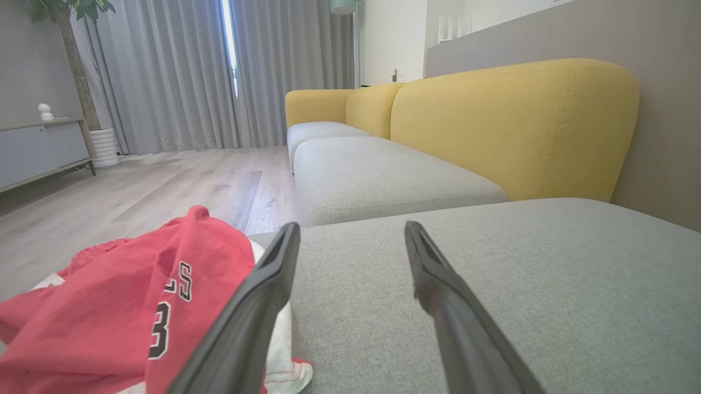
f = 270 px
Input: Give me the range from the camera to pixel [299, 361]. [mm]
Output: 203mm.
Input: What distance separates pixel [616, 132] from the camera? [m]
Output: 0.676m.
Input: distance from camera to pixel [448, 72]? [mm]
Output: 1584mm.
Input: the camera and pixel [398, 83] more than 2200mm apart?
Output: No.
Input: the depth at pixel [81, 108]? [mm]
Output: 2405mm.
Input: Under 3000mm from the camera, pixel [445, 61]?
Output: Yes.
